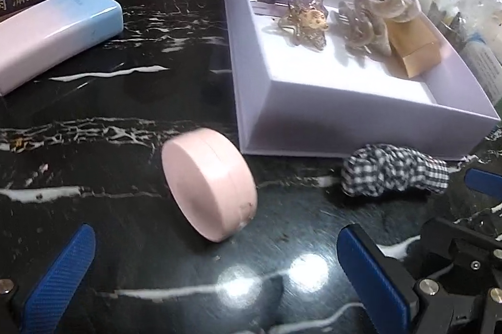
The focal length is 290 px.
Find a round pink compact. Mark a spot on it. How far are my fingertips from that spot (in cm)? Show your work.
Where the fingertips would meet: pixel (212, 215), depth ≈ 13.1 cm
Round pink compact: pixel (210, 179), depth ≈ 11.0 cm
Forward = object depth − fingertip depth = 11.0 − 13.1 = -2.1 cm
Right of the fingertips ≈ -0.1 cm
Down from the fingertips ≈ -2.0 cm
Straight-line distance = √(forward² + right² + down²) = √((-2.1)² + (-0.1)² + (-2.0)²) = 2.9 cm
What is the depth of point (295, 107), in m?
0.15
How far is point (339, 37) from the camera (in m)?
0.27
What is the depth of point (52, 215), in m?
0.14
